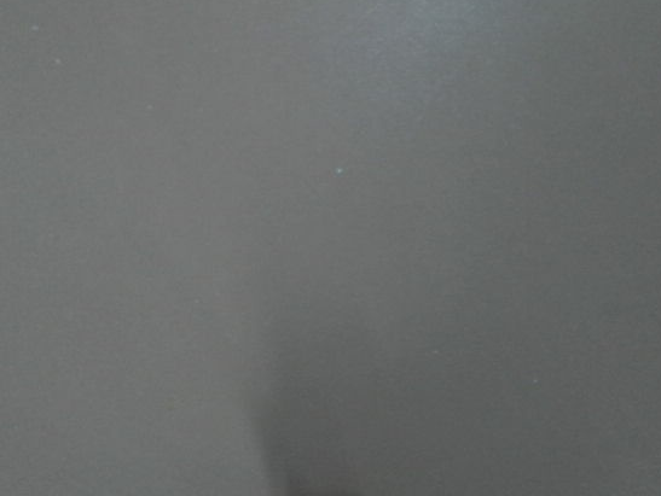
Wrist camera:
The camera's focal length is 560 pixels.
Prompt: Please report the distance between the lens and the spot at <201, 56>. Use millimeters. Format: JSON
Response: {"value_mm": 192}

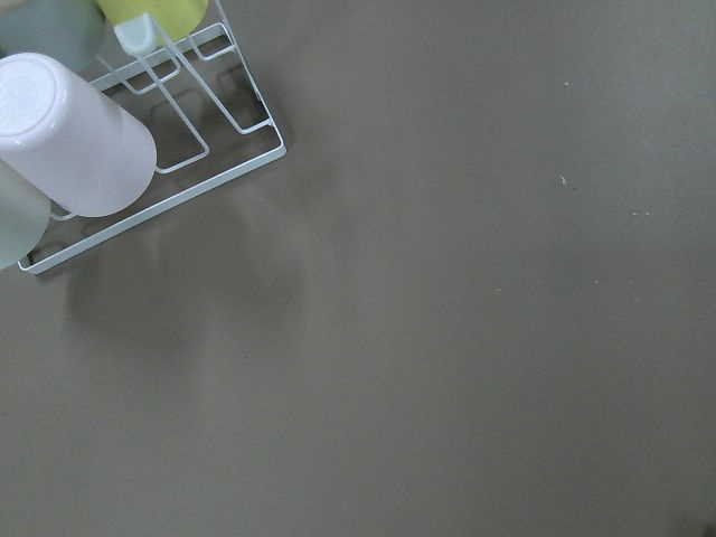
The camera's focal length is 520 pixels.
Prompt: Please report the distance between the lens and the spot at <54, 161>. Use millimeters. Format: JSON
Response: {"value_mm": 286}

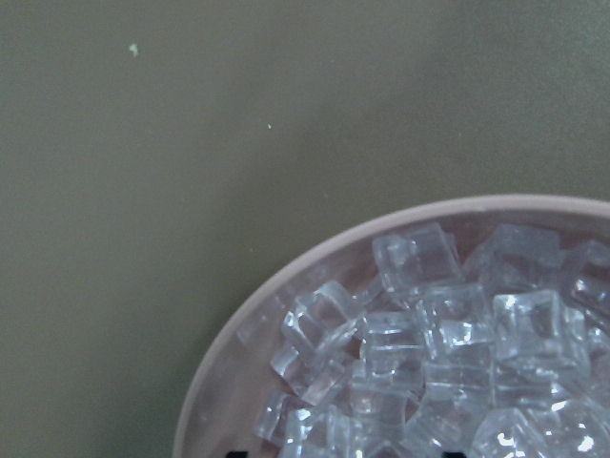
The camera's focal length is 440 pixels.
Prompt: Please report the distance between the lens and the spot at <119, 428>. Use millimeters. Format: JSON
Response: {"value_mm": 264}

